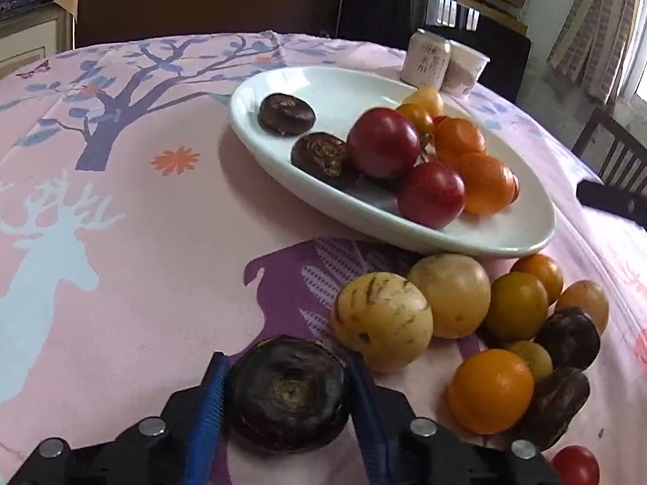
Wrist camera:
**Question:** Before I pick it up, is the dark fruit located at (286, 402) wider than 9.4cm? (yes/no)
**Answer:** no

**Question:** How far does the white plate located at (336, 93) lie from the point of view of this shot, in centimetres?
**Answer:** 29.6

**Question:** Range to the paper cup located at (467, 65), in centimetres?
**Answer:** 39.7

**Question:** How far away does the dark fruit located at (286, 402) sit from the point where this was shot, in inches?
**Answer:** 4.1

